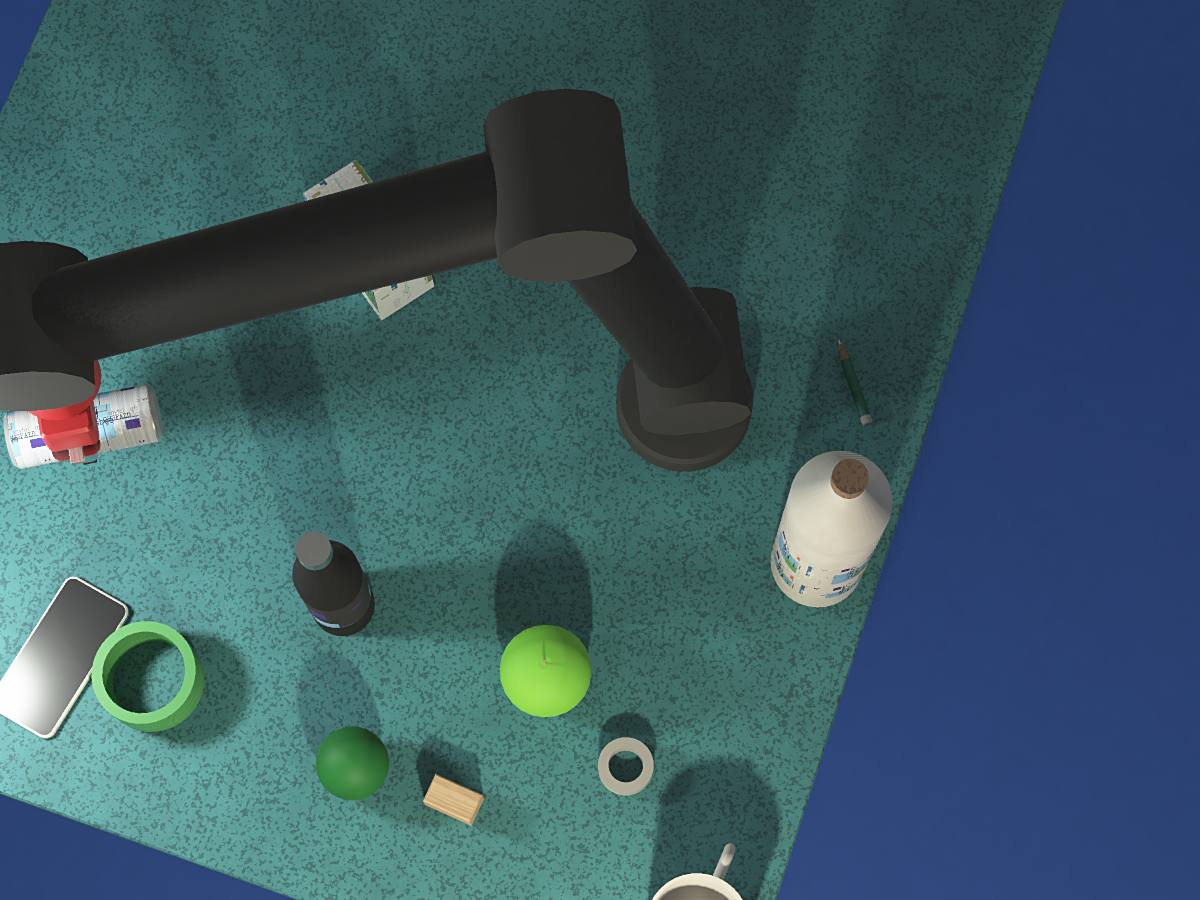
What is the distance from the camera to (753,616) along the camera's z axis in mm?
2166

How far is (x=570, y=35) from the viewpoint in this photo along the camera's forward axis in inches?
91.71

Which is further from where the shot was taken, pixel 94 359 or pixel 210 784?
pixel 210 784

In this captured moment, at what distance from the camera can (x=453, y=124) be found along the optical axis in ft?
7.556

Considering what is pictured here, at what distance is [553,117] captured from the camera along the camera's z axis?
63.57 inches

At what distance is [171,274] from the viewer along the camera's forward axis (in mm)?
1730

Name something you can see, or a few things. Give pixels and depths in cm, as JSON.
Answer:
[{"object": "bottle", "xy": [830, 527], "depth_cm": 192.6}]

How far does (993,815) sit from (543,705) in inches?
43.84

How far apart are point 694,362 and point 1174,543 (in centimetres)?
133.6

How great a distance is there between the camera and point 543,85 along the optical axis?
2.314 metres

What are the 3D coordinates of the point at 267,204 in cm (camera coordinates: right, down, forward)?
(-33.0, -24.4, 228.0)

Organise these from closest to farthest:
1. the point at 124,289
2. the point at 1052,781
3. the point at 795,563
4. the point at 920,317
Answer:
1. the point at 124,289
2. the point at 795,563
3. the point at 920,317
4. the point at 1052,781

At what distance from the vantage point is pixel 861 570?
6.796 ft

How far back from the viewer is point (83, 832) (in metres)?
3.005

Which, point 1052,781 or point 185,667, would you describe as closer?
point 185,667

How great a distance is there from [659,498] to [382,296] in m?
0.327

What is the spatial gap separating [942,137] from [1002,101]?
2.88 inches

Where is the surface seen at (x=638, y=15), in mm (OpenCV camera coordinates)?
(39, -442, 2335)
